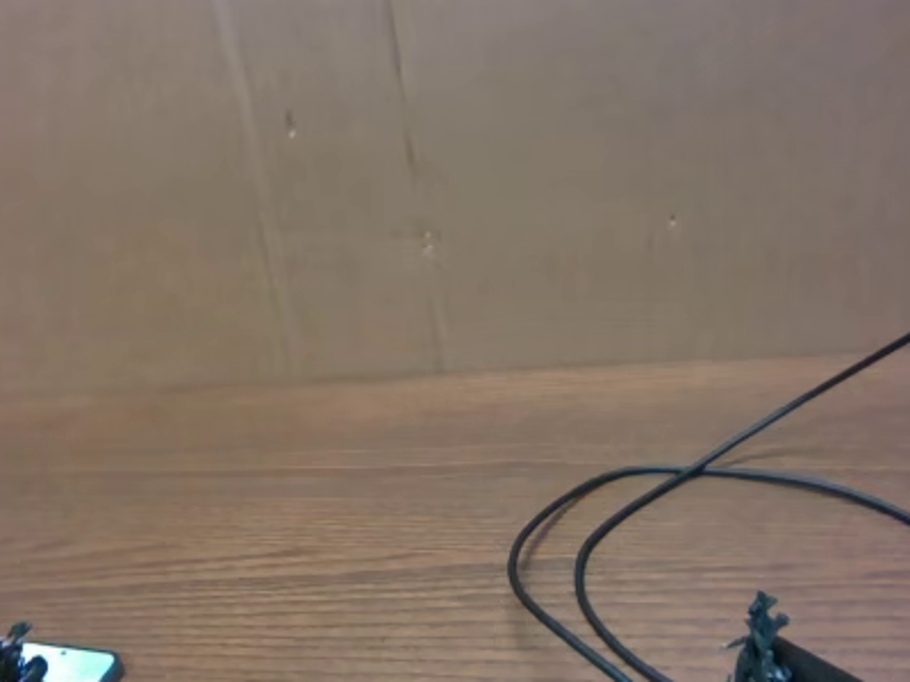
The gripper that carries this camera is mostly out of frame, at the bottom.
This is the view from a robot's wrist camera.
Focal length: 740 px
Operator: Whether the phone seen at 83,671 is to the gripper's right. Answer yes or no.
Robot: no
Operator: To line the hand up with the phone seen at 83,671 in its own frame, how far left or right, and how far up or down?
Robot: It's 6.0 inches left and 8.3 inches down in the gripper's frame.
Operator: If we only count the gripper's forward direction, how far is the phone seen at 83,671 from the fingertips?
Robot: Something like 8.3 inches.
